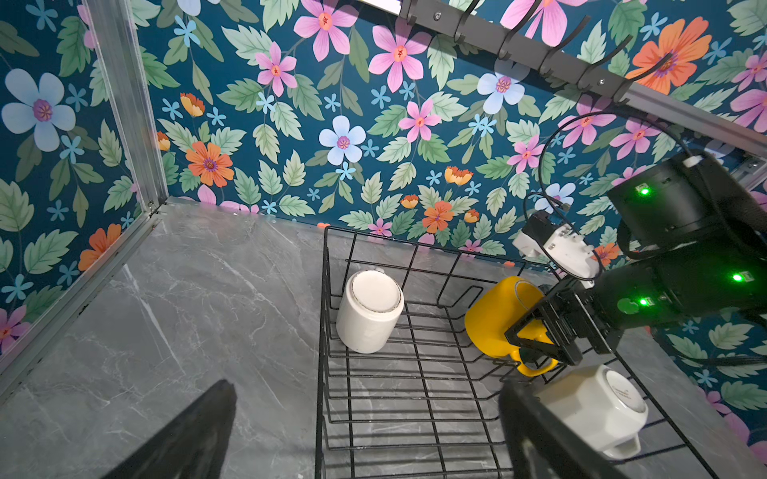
Could a parallel gripper set to 0.049 m close around the white mug at (374, 298)?
=> no
